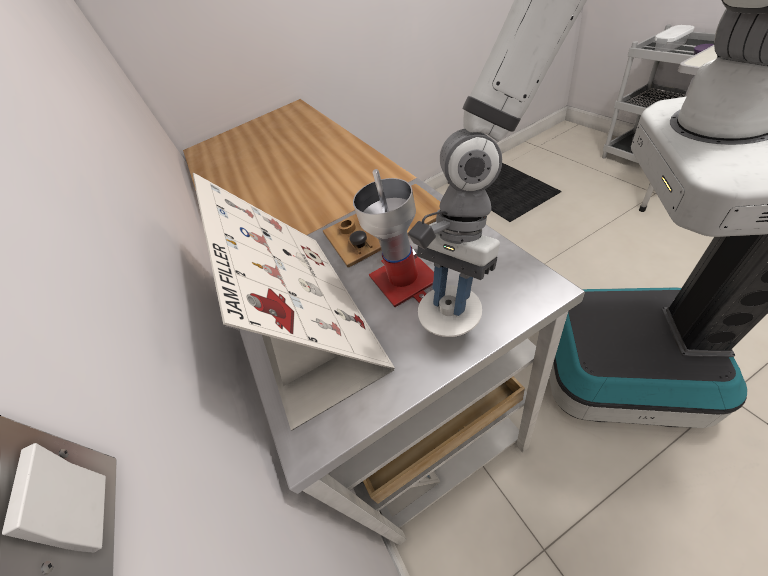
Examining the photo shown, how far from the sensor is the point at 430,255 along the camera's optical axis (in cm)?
52.4

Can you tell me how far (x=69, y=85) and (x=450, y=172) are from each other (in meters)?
0.72

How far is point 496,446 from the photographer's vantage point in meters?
1.19

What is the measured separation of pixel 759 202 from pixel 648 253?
1323mm

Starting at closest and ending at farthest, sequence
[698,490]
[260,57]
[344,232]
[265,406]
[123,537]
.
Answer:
[123,537]
[265,406]
[344,232]
[698,490]
[260,57]

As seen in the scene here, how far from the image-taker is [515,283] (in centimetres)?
64.4

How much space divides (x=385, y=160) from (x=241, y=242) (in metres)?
0.64

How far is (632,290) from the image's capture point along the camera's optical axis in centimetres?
123.3

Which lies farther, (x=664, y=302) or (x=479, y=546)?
(x=664, y=302)

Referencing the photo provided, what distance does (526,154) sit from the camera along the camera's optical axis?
2.41 m

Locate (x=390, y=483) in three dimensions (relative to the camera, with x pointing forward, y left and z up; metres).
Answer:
(0.838, -0.016, -0.475)

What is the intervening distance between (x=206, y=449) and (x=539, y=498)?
1.13m

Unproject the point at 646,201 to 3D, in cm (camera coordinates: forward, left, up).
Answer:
(177.9, -135.5, 44.7)

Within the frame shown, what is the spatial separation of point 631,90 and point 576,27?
1.742 feet

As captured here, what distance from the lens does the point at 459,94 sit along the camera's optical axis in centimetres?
204.4

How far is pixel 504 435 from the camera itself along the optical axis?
3.962ft

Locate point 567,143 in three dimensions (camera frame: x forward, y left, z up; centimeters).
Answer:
(238.6, -127.0, 100.0)

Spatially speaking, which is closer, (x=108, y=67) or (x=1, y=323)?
(x=1, y=323)

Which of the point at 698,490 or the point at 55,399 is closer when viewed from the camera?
the point at 55,399

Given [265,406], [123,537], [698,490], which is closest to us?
[123,537]

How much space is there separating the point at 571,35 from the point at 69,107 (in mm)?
2692

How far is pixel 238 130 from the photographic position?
59.53 inches

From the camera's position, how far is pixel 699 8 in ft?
5.47
